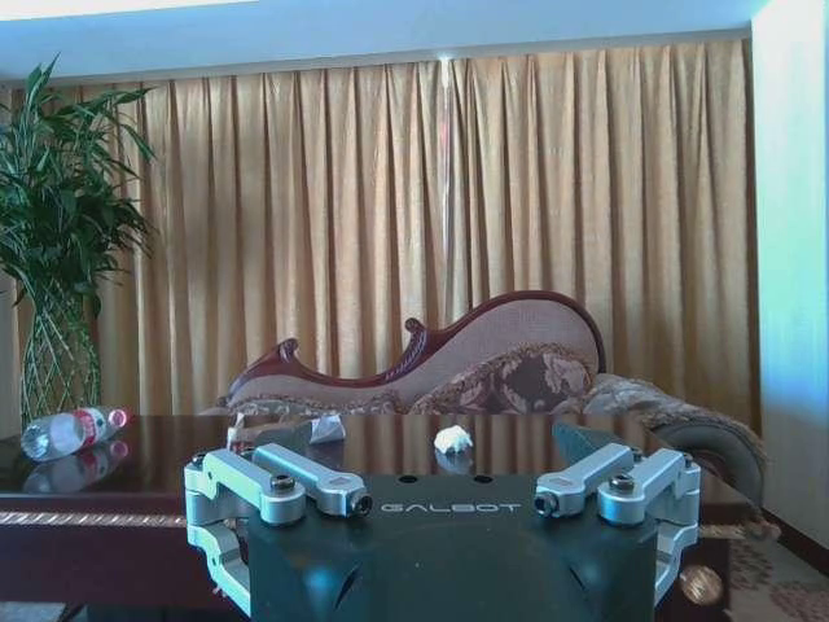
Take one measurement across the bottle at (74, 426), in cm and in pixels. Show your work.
True size ≈ 6.6 cm
Edge pixels: (71, 411), (80, 450)
Size in the image = √((80 - 71)² + (450 - 411)²) = 40 px
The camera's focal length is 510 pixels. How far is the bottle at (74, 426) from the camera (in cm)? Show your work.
Distance = focal length × true size / size in the image = 510 × 6.6 / 40 = 84.2 cm
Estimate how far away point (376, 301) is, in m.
2.796
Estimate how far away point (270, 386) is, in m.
2.206
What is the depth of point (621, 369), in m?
2.697
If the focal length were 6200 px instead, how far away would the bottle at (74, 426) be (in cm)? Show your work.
Distance = focal length × true size / size in the image = 6200 × 6.6 / 40 = 1023.0 cm
